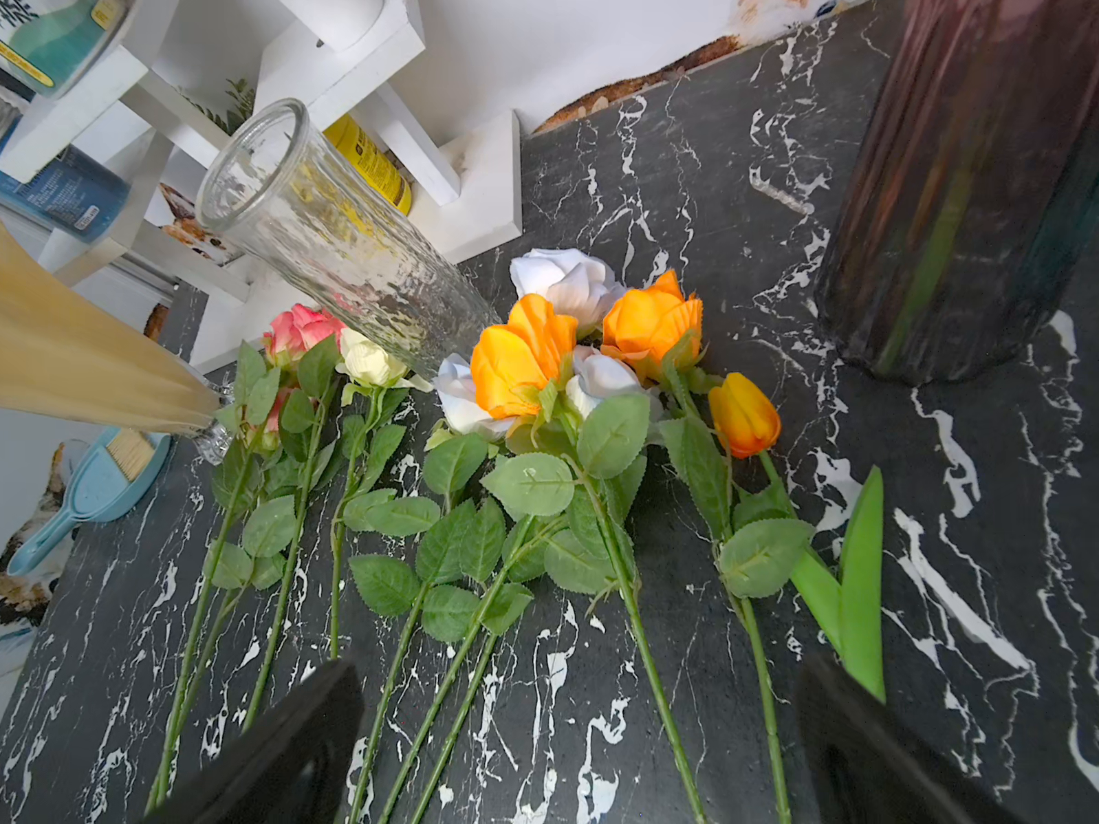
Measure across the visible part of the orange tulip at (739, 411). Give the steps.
Actual size ≈ 4.2 cm
Opposite edges: (722, 382), (763, 450)
Size in pixels = √((763 − 722)² + (450 − 382)²) = 79 px
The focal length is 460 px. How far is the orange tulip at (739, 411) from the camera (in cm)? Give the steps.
Depth = focal length × actual size ÷ size in pixels = 460 × 4.2 ÷ 79 = 24.5 cm
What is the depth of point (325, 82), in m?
0.32
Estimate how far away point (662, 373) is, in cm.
26.8
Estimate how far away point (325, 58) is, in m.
0.33
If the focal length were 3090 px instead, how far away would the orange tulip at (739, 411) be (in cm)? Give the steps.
Depth = focal length × actual size ÷ size in pixels = 3090 × 4.2 ÷ 79 = 164.3 cm
